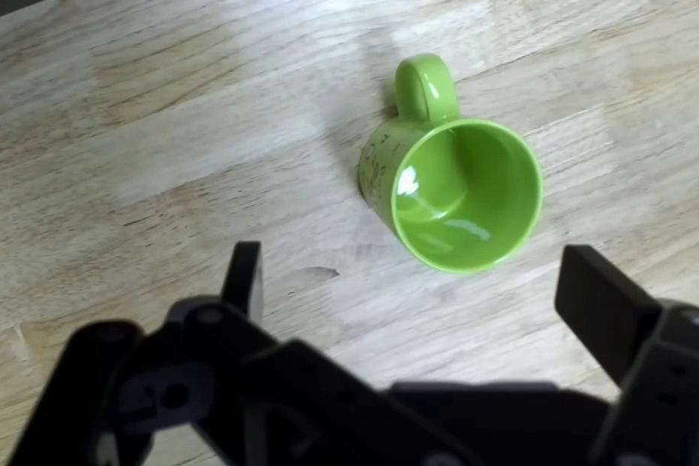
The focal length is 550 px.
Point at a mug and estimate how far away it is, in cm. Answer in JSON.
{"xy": [465, 202], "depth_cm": 38.1}
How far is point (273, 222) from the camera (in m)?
0.390
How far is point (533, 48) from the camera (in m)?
0.380
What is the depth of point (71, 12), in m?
0.348
